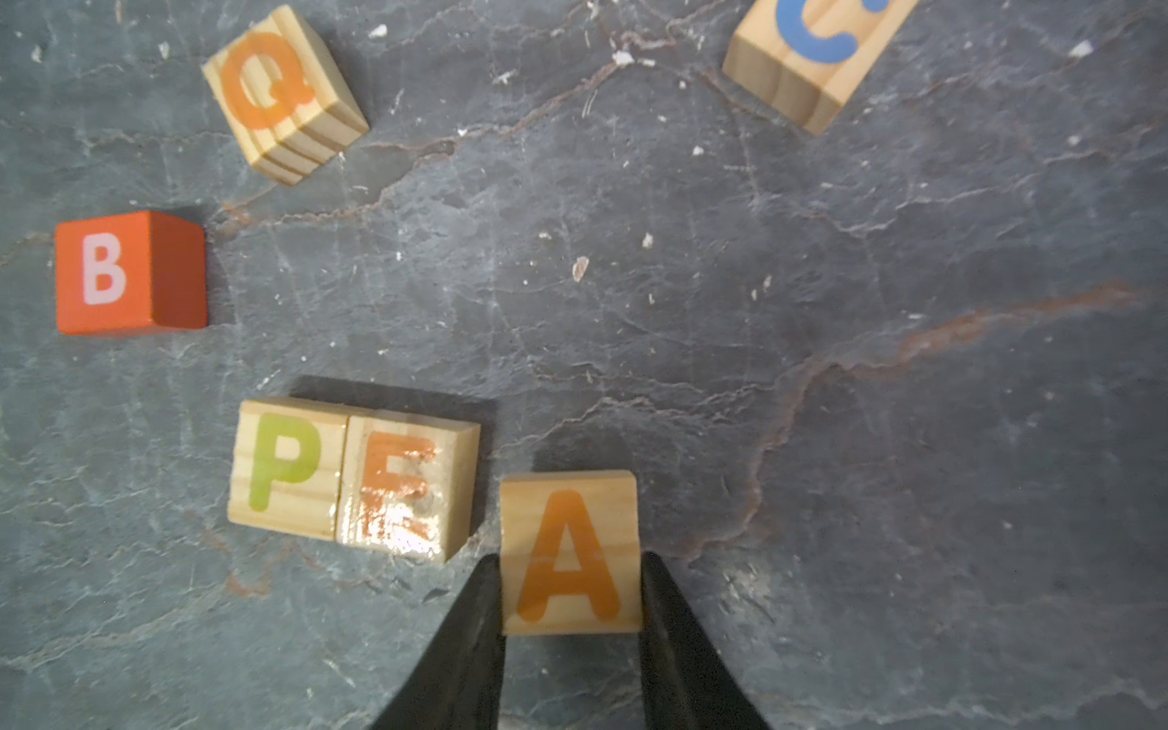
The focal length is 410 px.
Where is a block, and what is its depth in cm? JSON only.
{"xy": [569, 556], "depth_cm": 9.2}
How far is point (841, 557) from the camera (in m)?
0.102
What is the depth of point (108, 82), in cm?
13.1
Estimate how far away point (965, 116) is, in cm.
10.3
